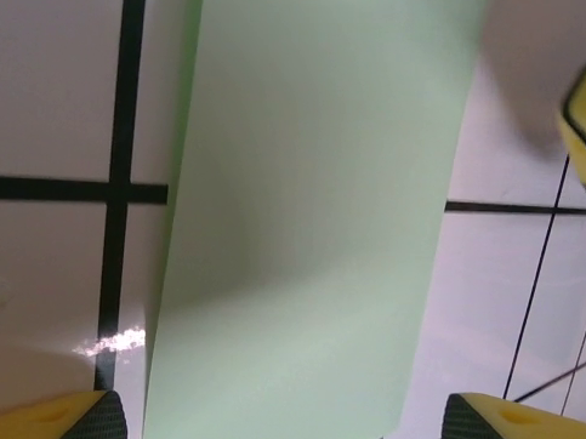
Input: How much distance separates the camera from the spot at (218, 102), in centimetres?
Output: 9.5
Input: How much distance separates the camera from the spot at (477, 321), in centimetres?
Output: 19.4
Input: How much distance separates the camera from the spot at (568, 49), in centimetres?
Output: 19.0
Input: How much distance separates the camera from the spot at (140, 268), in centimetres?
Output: 9.2
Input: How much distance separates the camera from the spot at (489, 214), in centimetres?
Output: 17.9
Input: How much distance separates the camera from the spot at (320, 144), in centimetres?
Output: 11.6
